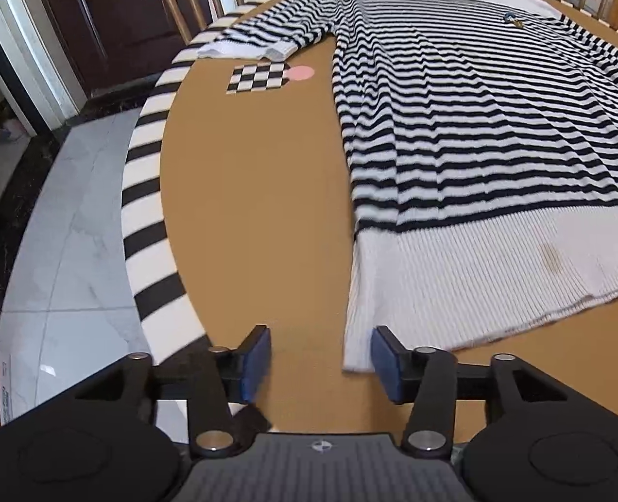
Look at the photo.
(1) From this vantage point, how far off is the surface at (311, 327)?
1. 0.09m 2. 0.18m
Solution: 2.
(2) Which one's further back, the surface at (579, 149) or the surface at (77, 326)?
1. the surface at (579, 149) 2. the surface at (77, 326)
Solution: 2.
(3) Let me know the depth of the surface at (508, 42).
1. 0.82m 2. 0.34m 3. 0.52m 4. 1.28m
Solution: 2.
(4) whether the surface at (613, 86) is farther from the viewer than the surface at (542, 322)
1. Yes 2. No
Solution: 1.
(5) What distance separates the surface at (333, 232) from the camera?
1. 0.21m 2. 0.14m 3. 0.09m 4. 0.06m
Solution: 1.
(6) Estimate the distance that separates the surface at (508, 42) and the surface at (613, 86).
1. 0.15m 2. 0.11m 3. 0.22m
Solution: 1.
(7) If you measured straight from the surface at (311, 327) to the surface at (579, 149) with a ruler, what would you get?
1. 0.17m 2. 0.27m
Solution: 2.
